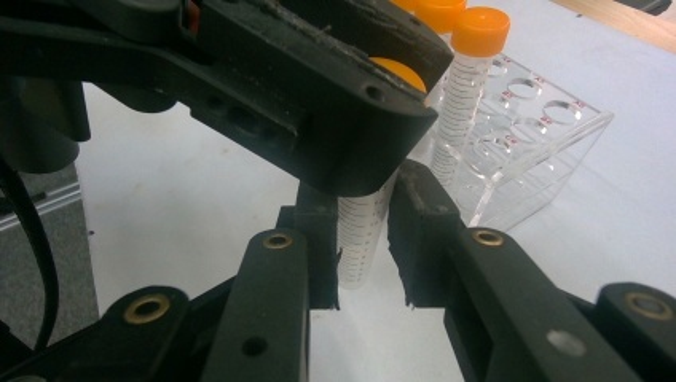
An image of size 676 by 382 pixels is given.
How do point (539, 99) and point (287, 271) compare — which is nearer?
point (287, 271)

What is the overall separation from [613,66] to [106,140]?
17.24 inches

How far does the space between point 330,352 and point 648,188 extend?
22.8 cm

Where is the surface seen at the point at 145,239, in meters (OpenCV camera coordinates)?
(-0.122, 0.031, 0.220)

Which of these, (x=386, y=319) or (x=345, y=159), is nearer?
(x=345, y=159)

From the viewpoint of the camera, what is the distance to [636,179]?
0.23 meters

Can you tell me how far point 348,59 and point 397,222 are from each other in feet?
0.14

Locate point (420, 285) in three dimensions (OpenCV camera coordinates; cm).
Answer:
(2.0, 2.3, 8.3)

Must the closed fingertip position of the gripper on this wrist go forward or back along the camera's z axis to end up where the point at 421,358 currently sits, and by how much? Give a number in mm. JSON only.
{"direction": "forward", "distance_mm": 59}

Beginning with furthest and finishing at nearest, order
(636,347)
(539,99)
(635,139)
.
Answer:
(635,139)
(539,99)
(636,347)

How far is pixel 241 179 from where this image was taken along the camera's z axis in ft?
0.81

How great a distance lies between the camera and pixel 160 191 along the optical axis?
0.801 feet

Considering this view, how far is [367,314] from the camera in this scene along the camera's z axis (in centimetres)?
18.6

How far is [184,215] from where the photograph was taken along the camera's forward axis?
9.09 inches

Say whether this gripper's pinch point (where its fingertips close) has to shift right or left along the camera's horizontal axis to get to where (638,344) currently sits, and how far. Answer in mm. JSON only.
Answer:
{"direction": "right", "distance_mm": 37}

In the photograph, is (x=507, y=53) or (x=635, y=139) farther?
(x=507, y=53)

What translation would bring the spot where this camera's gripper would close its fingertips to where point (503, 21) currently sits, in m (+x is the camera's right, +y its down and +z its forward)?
(0.053, -0.070, 0.017)

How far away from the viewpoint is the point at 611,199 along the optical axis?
0.22 m

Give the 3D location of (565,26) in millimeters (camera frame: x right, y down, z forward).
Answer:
(232, -168, 350)

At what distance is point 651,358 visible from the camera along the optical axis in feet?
0.17

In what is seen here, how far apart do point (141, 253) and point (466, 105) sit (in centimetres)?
20.4

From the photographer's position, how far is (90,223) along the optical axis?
229 millimetres

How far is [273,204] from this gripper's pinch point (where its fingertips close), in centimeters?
13.1

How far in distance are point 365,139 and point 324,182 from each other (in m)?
0.02

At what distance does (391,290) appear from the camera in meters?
0.19

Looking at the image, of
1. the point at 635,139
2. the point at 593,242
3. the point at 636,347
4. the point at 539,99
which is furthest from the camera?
the point at 635,139

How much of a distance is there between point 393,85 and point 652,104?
1.034 ft
